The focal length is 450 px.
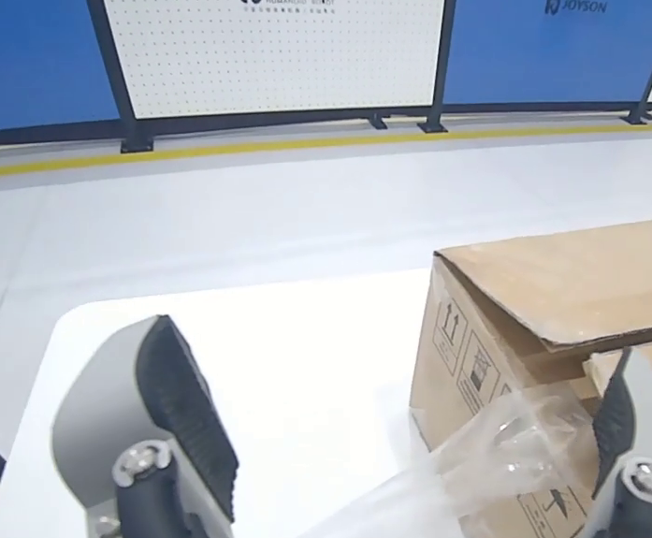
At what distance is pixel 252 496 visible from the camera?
316mm

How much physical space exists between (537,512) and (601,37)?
288.2 cm

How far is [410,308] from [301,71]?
1.984m

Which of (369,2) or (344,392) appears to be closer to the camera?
(344,392)

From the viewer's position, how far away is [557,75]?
241.9 centimetres

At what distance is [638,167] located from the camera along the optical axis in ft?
7.096

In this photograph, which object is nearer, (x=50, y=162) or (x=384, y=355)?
(x=384, y=355)

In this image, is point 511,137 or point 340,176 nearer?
point 340,176

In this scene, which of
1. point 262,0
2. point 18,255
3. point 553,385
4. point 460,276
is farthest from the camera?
point 262,0

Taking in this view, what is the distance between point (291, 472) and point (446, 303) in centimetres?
18.0

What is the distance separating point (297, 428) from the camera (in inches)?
14.17

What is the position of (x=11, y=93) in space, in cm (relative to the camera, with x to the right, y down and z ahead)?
(-126.8, -70.4, 204.6)

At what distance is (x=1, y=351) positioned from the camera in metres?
1.263

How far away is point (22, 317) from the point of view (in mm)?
1365

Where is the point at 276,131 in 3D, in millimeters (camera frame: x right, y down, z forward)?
(-239, -679, 2386)

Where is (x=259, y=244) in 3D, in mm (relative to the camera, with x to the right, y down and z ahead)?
(-228, -82, 1648)

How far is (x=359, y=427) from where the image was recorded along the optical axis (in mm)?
359

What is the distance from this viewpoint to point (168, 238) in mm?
1683

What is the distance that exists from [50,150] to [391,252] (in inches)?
64.73

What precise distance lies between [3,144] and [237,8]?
3.842 ft

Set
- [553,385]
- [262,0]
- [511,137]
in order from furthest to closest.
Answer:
[511,137] > [262,0] > [553,385]

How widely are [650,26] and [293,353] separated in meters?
2.964

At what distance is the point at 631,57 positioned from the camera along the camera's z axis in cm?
241.2
